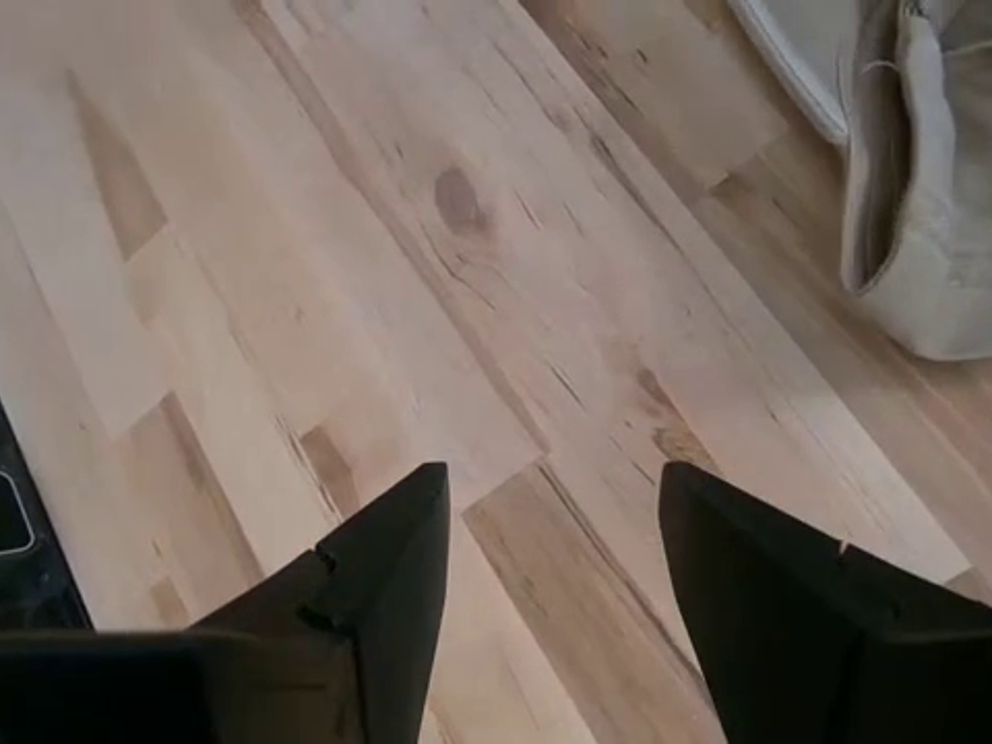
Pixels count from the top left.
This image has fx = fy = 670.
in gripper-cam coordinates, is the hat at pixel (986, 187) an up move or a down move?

For the fingers to point right at the hat at pixel (986, 187), the wrist-cam view says move up.

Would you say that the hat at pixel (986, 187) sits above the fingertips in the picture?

Yes.

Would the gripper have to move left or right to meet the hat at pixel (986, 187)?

With the gripper as reference, the hat at pixel (986, 187) sits to the right.

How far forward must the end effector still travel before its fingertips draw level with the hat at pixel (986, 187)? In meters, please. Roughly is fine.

The remaining forward travel before the fingers are even with the hat at pixel (986, 187) is 0.11 m.

